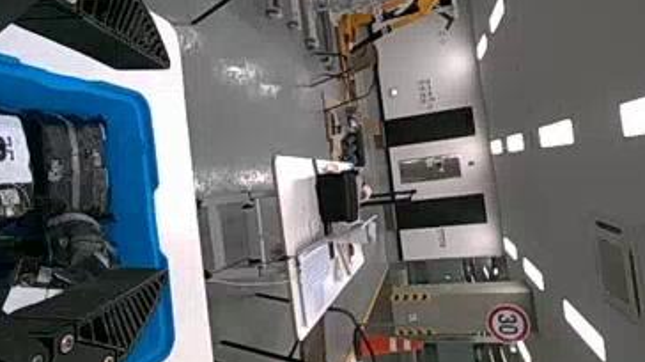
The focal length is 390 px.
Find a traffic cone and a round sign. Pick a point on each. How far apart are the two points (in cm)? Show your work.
Traffic cone: pixel (388, 345), depth ≈ 460.5 cm
Round sign: pixel (509, 323), depth ≈ 436.1 cm
Offset in the image plane ≈ 137.6 cm
Depth offset = 460.5 - 436.1 = 24.4 cm
Straight-line distance = √(offset in the image plane² + depth offset²) = √(137.6² + 24.4²) = 139.7 cm
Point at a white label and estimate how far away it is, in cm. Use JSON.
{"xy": [7, 148], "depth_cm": 34.5}
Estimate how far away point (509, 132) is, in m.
7.321
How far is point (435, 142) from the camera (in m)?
9.603
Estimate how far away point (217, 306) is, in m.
2.015
